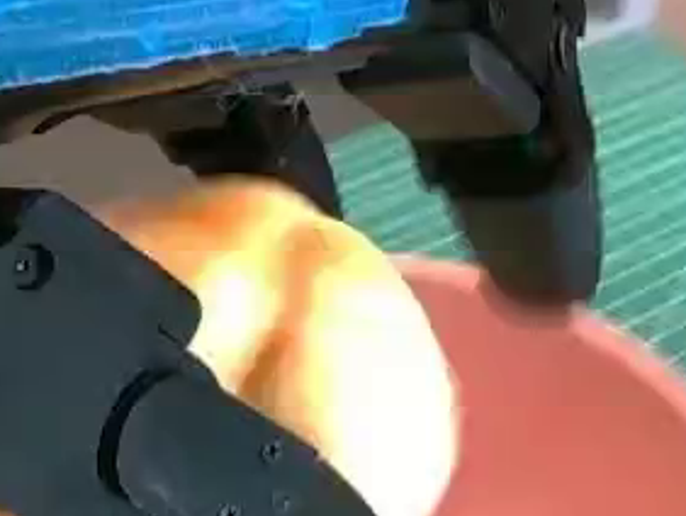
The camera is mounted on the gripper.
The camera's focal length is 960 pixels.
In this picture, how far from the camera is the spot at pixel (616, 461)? 21.7 centimetres
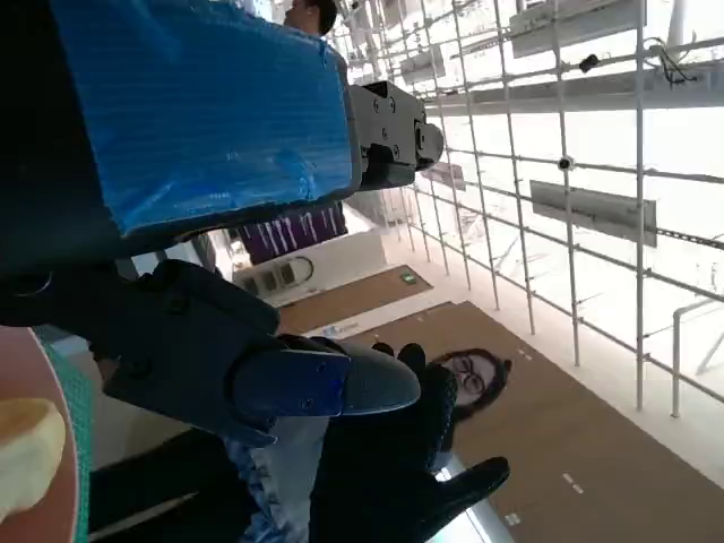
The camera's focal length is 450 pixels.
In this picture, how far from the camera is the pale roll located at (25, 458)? 21.7 centimetres
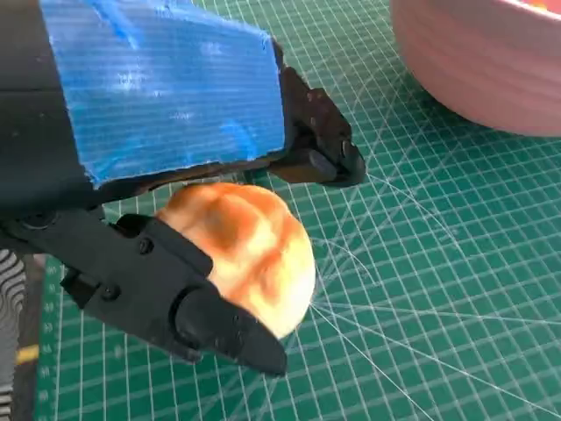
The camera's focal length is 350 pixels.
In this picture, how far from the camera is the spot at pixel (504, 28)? 13.8 centimetres
